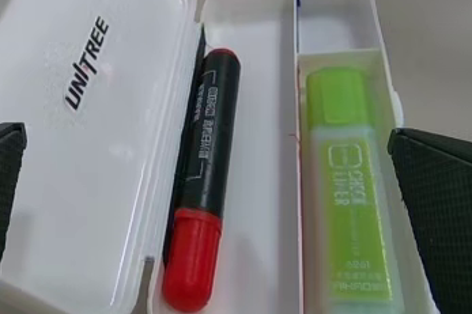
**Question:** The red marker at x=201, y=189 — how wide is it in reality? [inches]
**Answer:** roughly 0.8 inches

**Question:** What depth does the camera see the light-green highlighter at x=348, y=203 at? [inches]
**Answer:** Roughly 7.8 inches.

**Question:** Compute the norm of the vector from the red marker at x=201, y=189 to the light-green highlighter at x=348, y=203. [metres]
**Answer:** That's roughly 0.055 metres.

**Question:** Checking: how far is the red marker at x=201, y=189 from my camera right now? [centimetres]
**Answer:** Its depth is about 20.5 centimetres.

